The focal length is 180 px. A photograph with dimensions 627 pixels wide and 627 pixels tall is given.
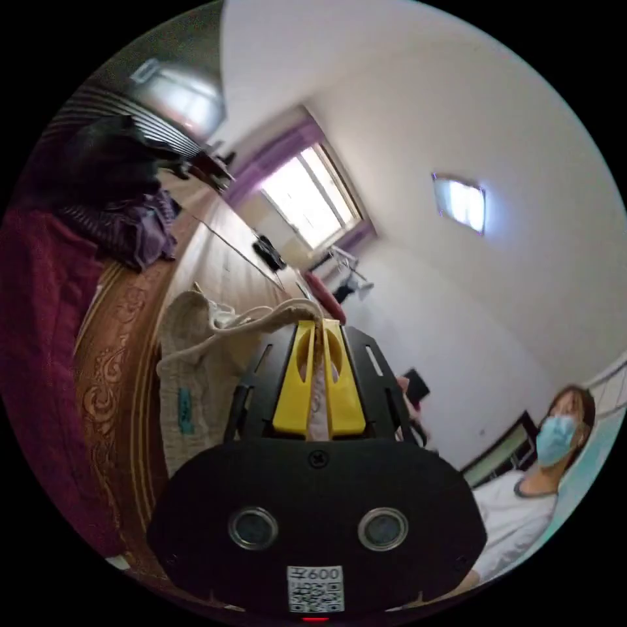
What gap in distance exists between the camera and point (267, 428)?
6.1cm

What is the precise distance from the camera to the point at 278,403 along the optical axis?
70mm

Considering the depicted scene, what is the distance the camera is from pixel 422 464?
4.2 cm

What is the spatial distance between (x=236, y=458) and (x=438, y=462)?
6.5cm

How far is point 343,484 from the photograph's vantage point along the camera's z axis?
0.128 ft

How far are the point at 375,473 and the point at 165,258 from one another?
69.9 cm

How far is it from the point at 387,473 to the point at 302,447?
27 mm

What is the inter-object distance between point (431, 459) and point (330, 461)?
33mm

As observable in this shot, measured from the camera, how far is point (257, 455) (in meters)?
0.046

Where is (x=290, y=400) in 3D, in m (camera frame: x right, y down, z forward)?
(-0.011, 0.033, 0.072)

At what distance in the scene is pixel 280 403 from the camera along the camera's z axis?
0.070 metres

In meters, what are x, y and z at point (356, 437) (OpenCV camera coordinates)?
(0.015, 0.046, 0.062)

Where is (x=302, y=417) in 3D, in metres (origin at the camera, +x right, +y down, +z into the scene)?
(-0.006, 0.038, 0.065)

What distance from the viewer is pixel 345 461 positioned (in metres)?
0.045

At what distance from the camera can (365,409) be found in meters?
0.067

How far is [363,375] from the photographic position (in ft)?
0.269
